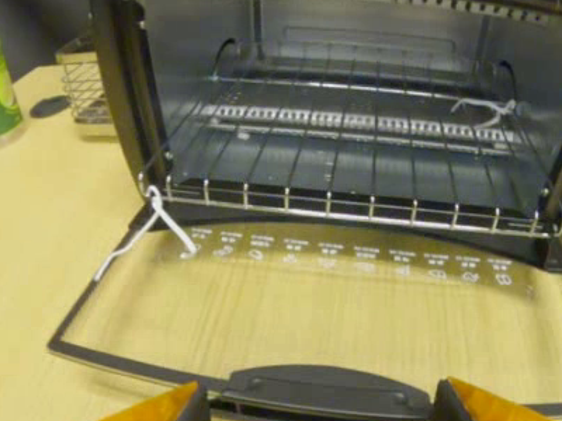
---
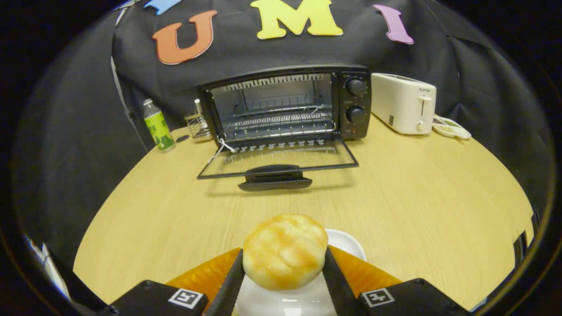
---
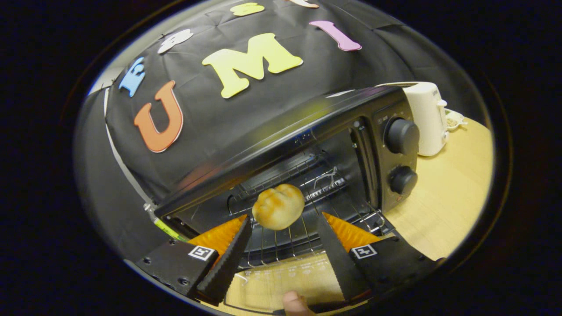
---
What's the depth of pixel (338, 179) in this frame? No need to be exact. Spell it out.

Two hundred forty-one millimetres.

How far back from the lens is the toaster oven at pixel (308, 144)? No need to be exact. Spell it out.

Ninety-two millimetres.

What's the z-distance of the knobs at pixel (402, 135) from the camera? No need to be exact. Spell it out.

Eighty-six millimetres.

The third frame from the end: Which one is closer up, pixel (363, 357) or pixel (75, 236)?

Pixel (363, 357).

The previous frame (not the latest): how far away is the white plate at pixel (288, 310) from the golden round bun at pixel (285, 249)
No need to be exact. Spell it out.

One hundred one millimetres.

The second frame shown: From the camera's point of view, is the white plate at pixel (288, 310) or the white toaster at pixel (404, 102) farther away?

The white toaster.

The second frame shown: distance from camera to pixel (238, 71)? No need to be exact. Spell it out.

Six hundred thirty-nine millimetres.

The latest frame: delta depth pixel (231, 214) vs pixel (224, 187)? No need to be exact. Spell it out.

One hundred fifty-two millimetres.

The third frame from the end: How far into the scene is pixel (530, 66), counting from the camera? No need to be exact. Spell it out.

Two hundred seventy-nine millimetres.

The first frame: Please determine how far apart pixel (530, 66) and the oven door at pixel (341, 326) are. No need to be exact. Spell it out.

Two hundred forty-three millimetres.

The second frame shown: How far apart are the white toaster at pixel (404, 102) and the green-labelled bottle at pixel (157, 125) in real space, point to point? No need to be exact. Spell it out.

Six hundred sixty-five millimetres.

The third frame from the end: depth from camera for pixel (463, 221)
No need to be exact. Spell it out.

Two hundred fifty-four millimetres.

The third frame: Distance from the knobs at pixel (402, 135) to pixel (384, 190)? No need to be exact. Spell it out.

Seventy-six millimetres.

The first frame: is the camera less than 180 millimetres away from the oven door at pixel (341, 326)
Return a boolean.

False

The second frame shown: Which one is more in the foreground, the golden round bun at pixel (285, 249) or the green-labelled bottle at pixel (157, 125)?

The golden round bun.

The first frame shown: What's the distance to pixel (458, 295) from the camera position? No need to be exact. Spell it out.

Two hundred fifty-one millimetres.

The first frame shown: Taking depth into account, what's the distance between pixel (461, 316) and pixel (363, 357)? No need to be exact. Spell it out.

Sixty-four millimetres.

